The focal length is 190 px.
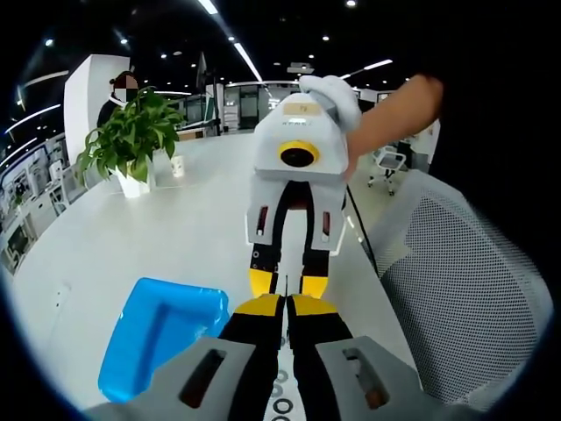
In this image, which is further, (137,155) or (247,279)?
(137,155)

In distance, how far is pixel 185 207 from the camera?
417 millimetres

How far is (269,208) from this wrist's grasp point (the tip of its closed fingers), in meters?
0.078

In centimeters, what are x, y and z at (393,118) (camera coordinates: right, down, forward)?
(16.1, -13.5, 21.3)

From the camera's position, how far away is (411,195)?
0.243 m

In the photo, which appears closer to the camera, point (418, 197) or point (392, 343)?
point (392, 343)

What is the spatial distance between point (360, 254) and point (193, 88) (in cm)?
619.2

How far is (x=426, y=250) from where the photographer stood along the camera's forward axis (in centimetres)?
20.2

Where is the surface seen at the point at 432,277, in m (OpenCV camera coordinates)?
(0.202, 0.090, 0.178)

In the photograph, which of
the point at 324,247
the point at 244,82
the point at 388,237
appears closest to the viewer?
the point at 324,247

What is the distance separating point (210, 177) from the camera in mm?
590

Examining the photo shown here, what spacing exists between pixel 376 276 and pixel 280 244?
0.585ft

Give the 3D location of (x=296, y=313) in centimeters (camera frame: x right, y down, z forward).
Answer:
(0.7, 5.2, 8.4)

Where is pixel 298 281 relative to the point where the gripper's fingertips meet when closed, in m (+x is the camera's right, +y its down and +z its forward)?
(0.017, 0.039, 0.129)

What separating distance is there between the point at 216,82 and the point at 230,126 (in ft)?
14.306

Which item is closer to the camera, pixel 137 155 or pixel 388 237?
pixel 388 237

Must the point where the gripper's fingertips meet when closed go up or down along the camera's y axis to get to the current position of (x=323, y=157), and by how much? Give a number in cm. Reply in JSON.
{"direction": "up", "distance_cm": 9.5}

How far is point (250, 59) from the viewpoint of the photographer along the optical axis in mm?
3612

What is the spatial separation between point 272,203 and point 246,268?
0.470 feet

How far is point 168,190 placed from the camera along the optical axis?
1.653ft

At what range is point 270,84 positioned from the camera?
16.013 ft

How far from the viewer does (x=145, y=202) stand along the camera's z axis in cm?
44.4

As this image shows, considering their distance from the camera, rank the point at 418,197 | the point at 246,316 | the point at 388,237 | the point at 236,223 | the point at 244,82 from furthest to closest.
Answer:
the point at 244,82 > the point at 236,223 > the point at 388,237 > the point at 418,197 > the point at 246,316

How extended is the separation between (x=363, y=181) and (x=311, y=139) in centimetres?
284.0

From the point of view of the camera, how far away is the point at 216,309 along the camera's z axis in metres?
0.174

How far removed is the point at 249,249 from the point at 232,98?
6.165 meters

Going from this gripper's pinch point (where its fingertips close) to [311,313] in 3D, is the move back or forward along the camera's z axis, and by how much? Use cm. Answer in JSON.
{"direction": "back", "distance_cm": 3.3}
